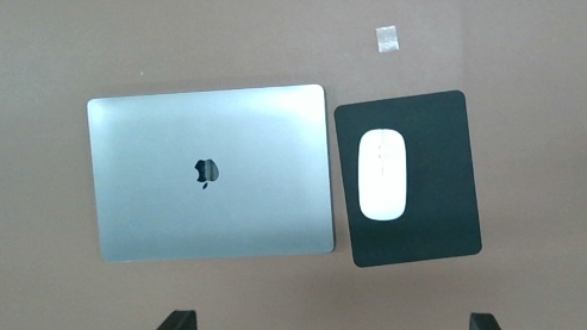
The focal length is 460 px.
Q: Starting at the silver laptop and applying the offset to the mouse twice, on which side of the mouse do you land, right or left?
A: right
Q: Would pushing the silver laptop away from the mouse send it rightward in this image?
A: no
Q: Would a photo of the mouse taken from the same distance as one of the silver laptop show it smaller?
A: yes
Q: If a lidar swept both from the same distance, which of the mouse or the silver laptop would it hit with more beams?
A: the silver laptop
